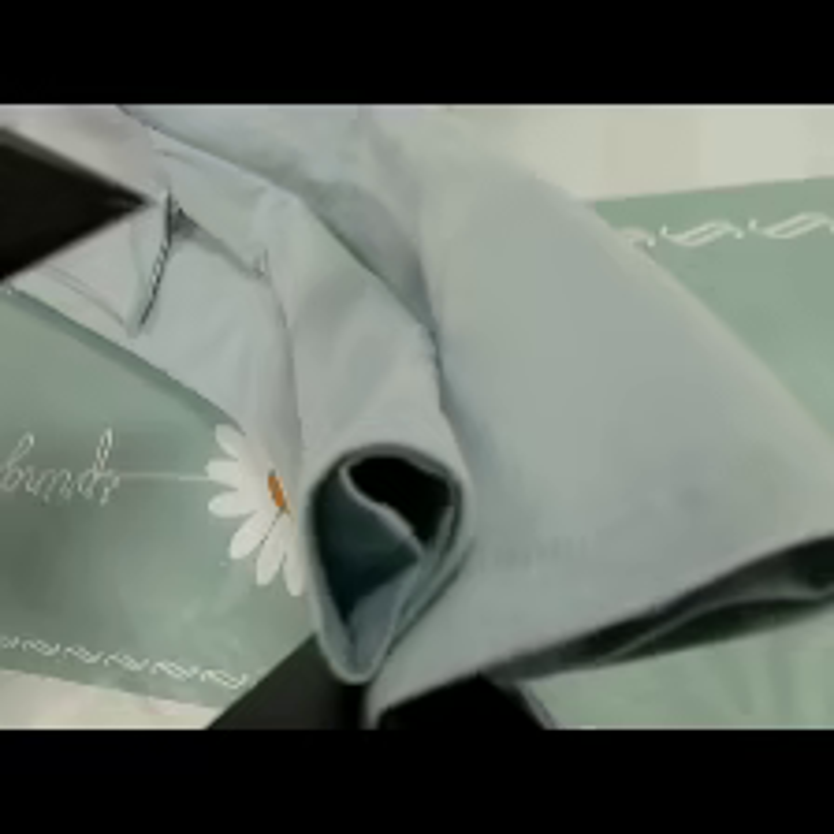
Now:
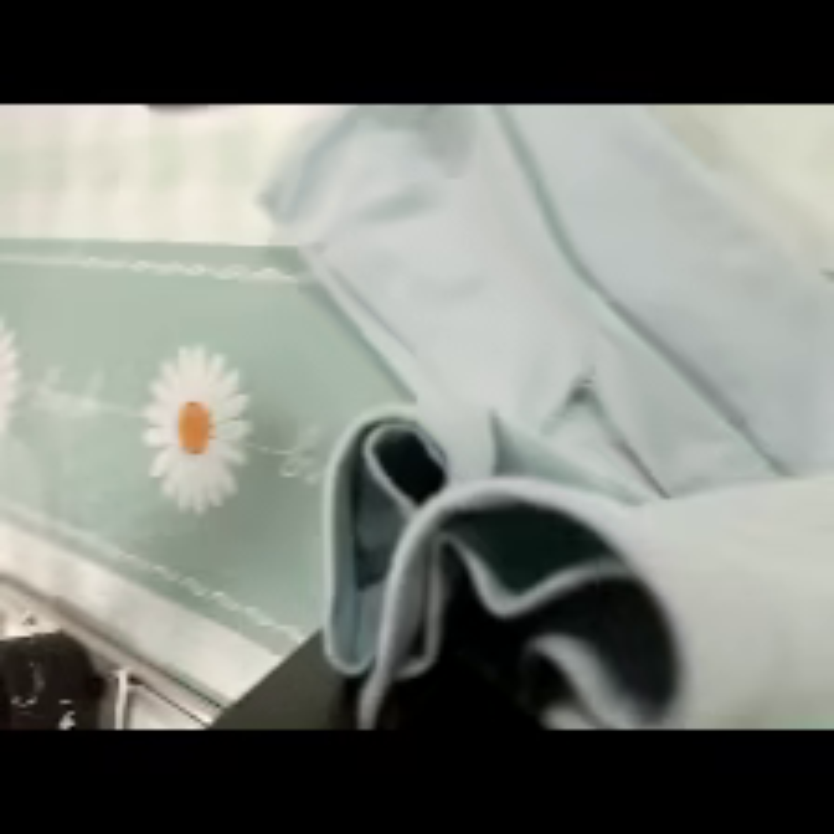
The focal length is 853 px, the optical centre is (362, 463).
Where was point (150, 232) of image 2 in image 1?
out of view
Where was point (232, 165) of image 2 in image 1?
out of view
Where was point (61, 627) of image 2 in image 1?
out of view
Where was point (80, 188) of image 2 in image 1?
out of view
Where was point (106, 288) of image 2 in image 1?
out of view
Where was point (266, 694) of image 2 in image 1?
on the gripper
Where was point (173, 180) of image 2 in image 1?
out of view
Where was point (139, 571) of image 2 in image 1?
out of view
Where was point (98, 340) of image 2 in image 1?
out of view
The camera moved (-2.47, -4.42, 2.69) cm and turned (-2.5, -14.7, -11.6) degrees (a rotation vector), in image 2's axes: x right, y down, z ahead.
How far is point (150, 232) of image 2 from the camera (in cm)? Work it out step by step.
Match in image 1: out of view, so can't triangulate
Estimated depth ≈ 67.1 cm
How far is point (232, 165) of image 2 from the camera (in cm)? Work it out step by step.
Match in image 1: out of view, so can't triangulate
Estimated depth ≈ 60.8 cm
